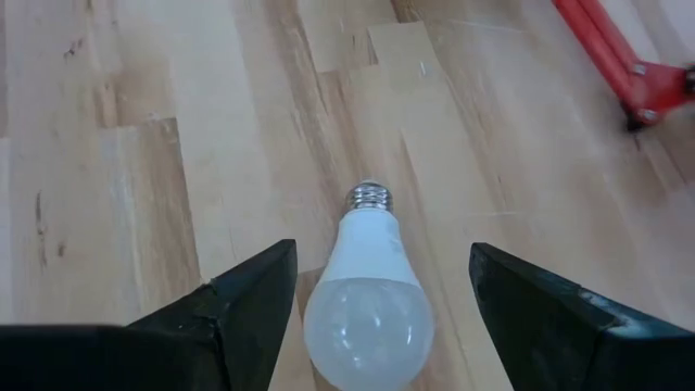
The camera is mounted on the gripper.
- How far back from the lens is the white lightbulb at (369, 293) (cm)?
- Roughly 14.7 cm
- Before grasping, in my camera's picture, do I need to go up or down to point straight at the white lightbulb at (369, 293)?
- Down
